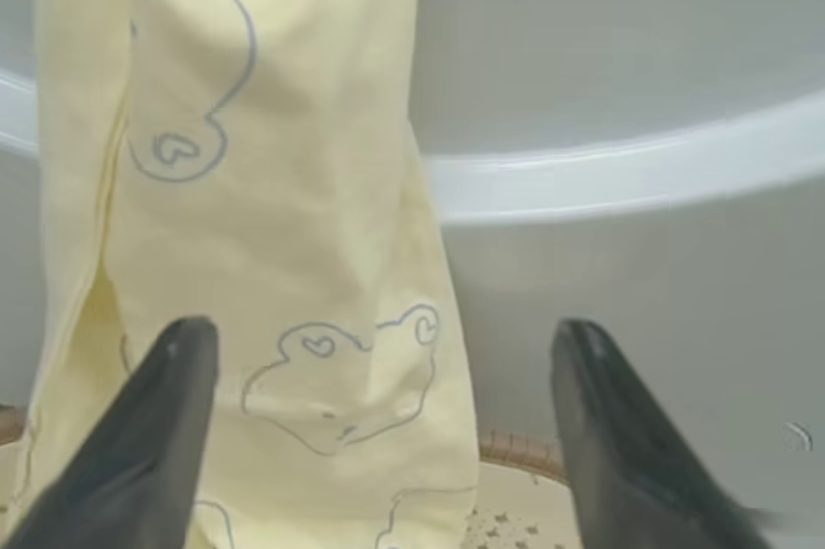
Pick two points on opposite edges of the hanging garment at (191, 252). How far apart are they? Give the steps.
True size ≈ 11.4 cm
Opposite edges: (46, 272), (437, 220)
Size in pixels = √((437 − 46)² + (272 − 220)²) = 394 px
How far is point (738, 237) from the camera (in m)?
0.26
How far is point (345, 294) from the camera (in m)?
0.24
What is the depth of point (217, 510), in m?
0.35
